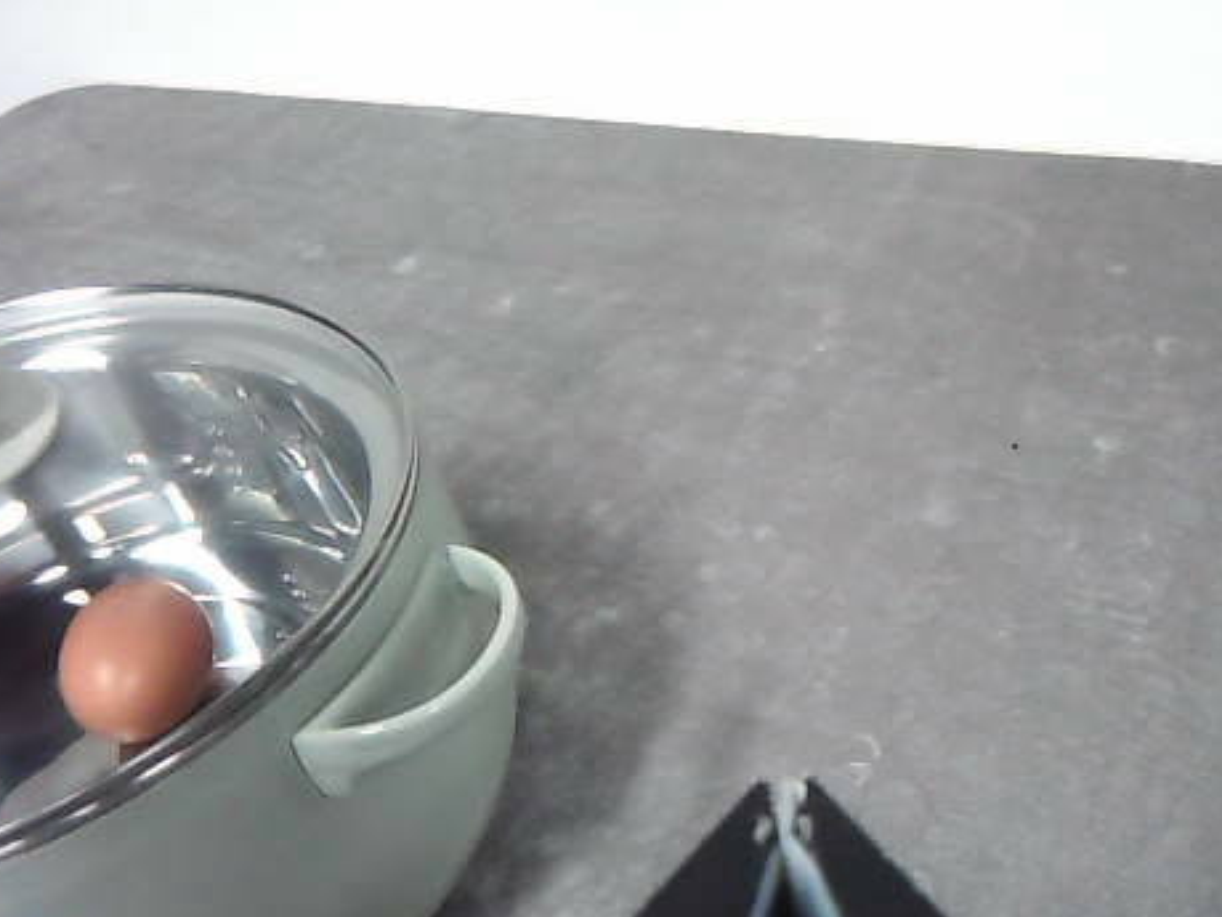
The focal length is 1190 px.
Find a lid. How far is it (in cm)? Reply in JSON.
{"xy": [200, 439], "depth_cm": 41.2}
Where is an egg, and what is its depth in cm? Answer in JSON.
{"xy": [136, 652], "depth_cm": 36.3}
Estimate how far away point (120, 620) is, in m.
0.367
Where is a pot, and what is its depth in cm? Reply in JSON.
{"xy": [200, 883], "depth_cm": 28.5}
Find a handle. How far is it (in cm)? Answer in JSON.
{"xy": [336, 750], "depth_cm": 28.6}
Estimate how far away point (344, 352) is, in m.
0.373
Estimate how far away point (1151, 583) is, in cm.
46.6
